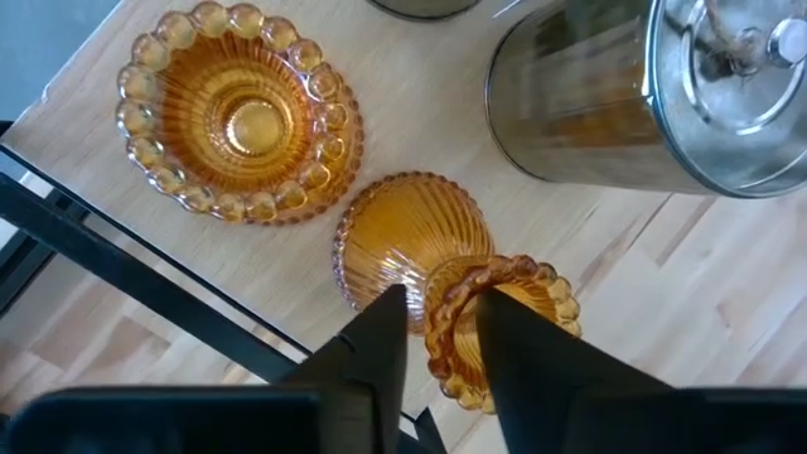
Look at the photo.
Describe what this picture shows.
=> A dark gripper reaches toward amber ribbed glassware with beaded rims on a light wooden shelf, with a lidded canister nearby.
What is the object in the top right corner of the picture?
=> A cylindrical canister with a lid
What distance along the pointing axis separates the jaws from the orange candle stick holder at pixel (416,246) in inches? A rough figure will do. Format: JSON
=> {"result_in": 1}
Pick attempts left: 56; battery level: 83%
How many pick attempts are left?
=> There are 56 pick attempts left.
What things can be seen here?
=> There are amber glass pieces, a lidded canister, part of another container, a wooden shelf with a black frame, a wood-patterned floor and a dark gripper.
